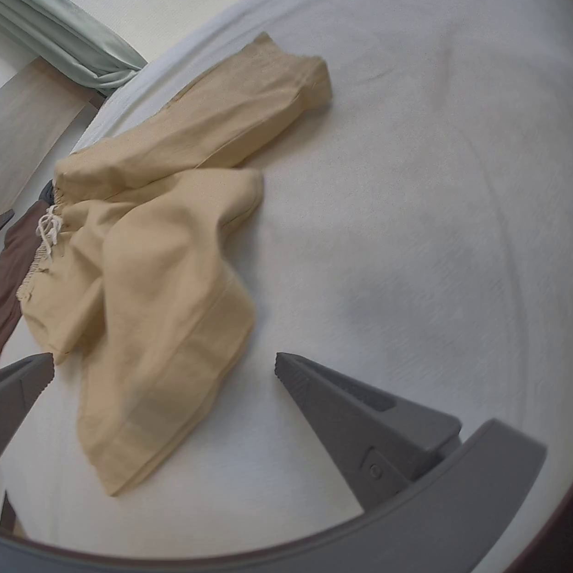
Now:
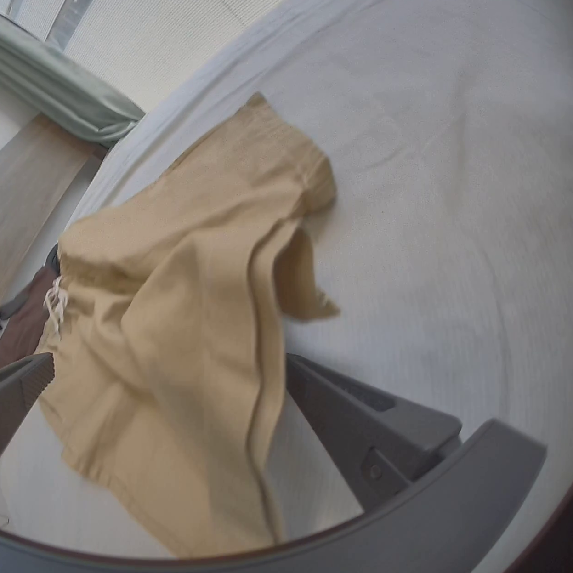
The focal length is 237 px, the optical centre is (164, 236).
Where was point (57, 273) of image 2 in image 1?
[51, 203]
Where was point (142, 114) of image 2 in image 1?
[144, 63]
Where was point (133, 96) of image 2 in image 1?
[136, 45]
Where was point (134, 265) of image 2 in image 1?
[135, 165]
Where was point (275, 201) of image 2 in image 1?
[275, 98]
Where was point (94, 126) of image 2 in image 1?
[94, 73]
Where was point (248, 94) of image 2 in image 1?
[255, 35]
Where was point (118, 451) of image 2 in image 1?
[107, 348]
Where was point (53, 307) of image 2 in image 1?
[46, 233]
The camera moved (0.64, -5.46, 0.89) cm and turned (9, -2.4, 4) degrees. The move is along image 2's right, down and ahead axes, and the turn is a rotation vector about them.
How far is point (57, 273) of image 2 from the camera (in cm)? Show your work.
Match in image 1: (51, 203)
Lens distortion: too large to triangulate
Estimated depth ~ 52.3 cm
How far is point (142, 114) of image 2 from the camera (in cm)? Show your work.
Match in image 1: (144, 63)
Lens distortion: too large to triangulate
Estimated depth ~ 122.2 cm
